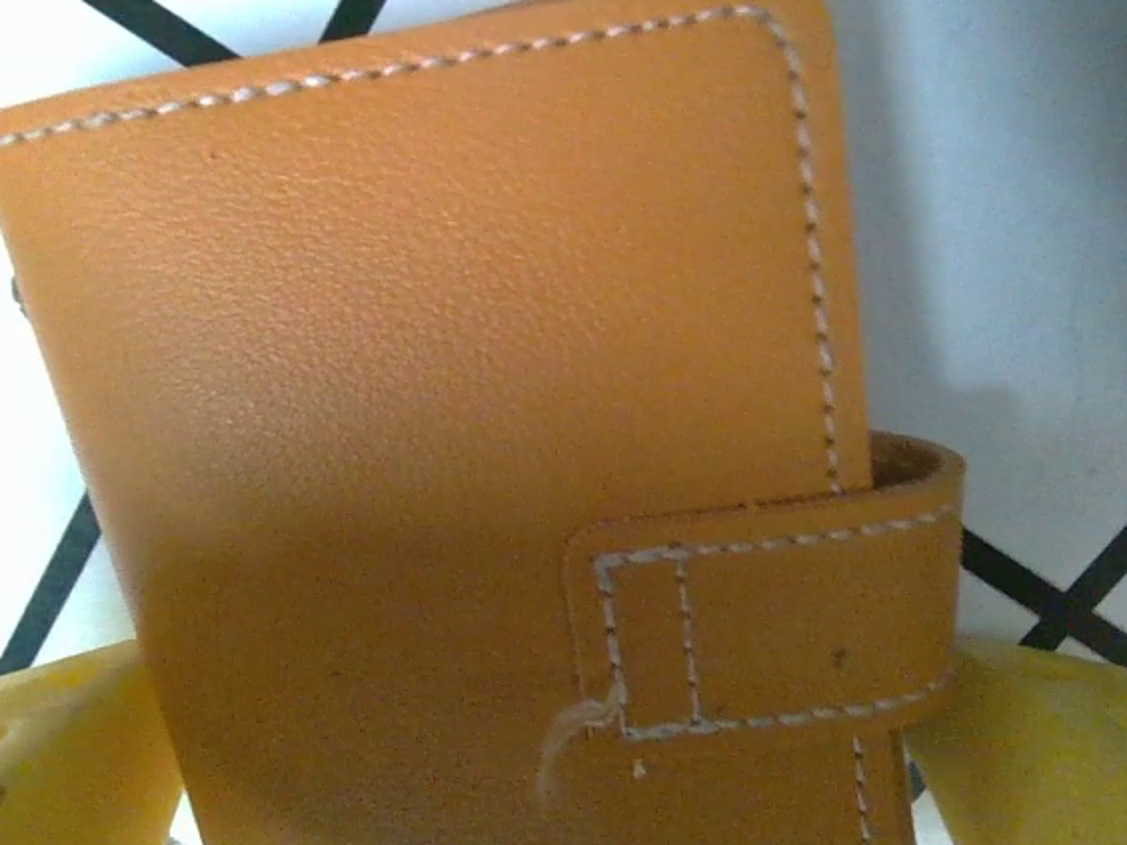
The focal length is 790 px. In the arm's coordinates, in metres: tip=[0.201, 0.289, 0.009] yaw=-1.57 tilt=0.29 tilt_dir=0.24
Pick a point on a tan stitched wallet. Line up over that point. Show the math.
Tan stitched wallet: pixel (436, 358)
Going straight down, the gripper lands at: (552, 675)
Offset right in the picture ≈ -0.007 m
Offset up in the picture ≈ 0.041 m
Picture right, in the arm's axes = (cos(yaw), sin(yaw)) = (cos(-1.57), sin(-1.57)) = (0.001, -1.000)
Picture up, in the arm's axes = (-sin(yaw), cos(yaw)) = (1.000, 0.001)
Move = offset right × picture right + offset up × picture up = -0.007 × (0.001, -1.000) + 0.041 × (1.000, 0.001) = (0.041, 0.007) m
New position = tip + move = (0.201, 0.289) + (0.041, 0.007) = (0.242, 0.296) m
Distance to move = √(0.041² + 0.007²) = 0.042 m
Lined up before moving (within 0.02 m)? 0.042 ≥ 0.02, so no
